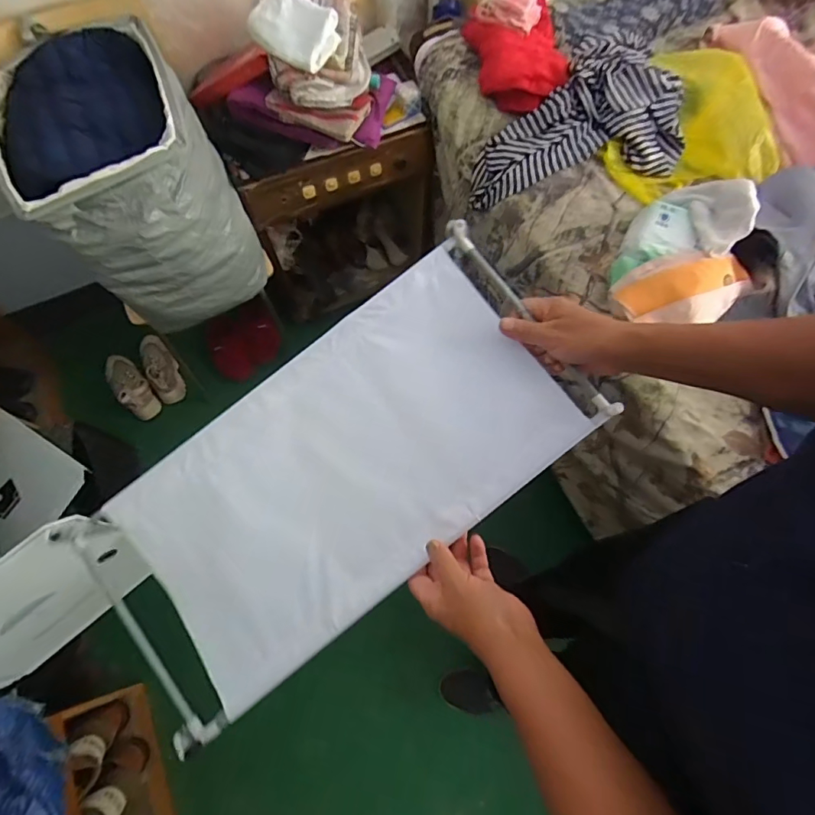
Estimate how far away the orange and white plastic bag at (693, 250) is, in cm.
82.9
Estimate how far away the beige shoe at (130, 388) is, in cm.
152.2
